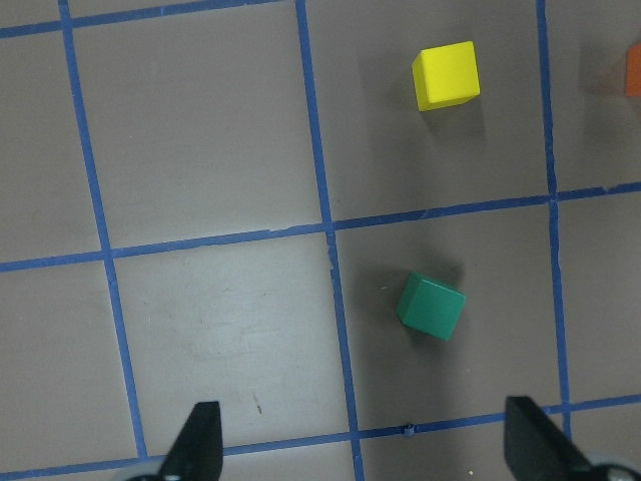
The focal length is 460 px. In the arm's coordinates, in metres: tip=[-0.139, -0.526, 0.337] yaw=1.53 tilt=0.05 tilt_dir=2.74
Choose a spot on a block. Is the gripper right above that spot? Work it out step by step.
Block: at (446, 74)
Where the gripper would land: (332, 273)
Offset right in the image ~ 0.107 m
Offset up in the image ~ 0.193 m
Image right, in the arm's axes = (cos(yaw), sin(yaw)) = (cos(1.53), sin(1.53)) = (0.041, 0.999)
Image up, in the arm's axes = (-sin(yaw), cos(yaw)) = (-0.999, 0.041)
Move = offset right * image right + offset up * image up = 0.107 * (0.041, 0.999) + 0.193 * (-0.999, 0.041) = (-0.188, 0.115) m
Target = tip + move = (-0.139, -0.526) + (-0.188, 0.115) = (-0.327, -0.411) m
Length of the move = sqrt((-0.188)**2 + 0.115**2) = 0.220 m
Lined up (within 0.02 m)? 0.220 >= 0.02, so no
